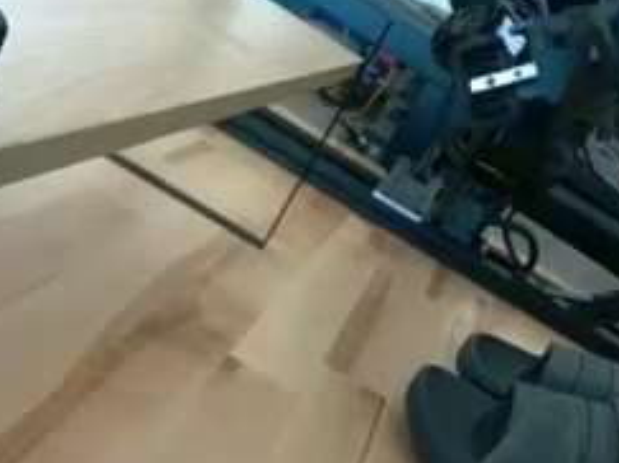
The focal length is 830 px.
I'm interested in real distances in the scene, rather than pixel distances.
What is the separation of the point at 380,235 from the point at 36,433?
1.174ft

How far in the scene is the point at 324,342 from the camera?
0.503 meters

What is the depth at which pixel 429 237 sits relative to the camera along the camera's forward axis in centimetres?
70.3

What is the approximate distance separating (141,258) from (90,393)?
122 millimetres

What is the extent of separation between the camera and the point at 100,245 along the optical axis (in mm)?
492

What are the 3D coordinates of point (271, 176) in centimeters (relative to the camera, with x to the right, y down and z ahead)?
(-2.6, -4.2, 67.2)

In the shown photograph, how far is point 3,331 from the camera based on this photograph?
0.404 meters

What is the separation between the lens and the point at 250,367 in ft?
1.476

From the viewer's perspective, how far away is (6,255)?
454mm

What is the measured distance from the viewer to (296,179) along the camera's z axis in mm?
685

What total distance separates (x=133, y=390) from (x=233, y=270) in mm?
140

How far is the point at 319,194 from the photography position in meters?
0.683

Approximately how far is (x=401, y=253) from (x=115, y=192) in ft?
0.718

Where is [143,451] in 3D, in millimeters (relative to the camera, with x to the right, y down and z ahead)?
(-67, 93, 369)

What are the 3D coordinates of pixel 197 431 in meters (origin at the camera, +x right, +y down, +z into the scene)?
(-0.049, 0.091, 0.391)

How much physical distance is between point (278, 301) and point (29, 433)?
0.187m

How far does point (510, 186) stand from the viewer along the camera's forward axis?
729 millimetres

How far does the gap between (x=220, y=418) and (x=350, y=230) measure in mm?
271
